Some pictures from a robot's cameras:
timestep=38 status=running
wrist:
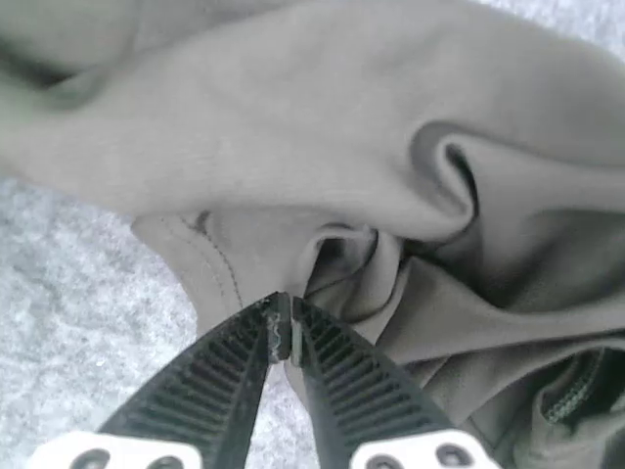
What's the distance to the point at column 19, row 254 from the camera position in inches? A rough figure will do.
6
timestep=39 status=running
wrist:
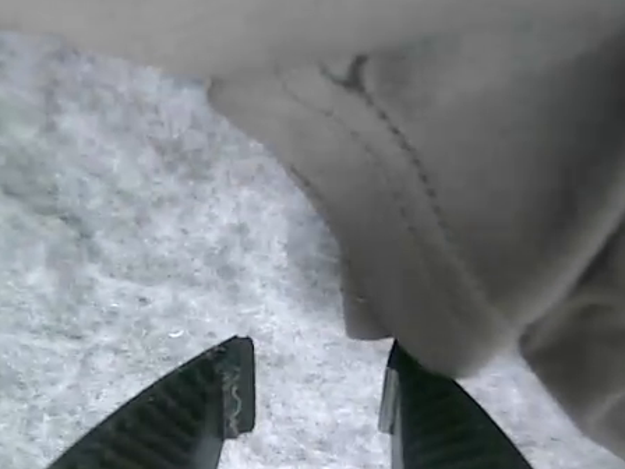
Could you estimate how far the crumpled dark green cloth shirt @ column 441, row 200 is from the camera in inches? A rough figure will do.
5
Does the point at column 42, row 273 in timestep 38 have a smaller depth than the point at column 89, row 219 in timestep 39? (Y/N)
N
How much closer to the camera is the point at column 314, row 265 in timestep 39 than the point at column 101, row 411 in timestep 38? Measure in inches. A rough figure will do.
2
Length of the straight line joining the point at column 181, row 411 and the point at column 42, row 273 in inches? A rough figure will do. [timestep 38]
4
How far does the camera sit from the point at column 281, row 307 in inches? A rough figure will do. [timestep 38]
6
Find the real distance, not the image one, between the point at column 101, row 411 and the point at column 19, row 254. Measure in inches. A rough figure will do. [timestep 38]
3
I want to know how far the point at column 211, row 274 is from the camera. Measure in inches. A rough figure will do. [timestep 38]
7
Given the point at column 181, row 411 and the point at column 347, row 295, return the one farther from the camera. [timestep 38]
point at column 347, row 295
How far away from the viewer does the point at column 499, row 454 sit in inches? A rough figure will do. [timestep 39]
4
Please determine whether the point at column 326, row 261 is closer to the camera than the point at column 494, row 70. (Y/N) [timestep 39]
N
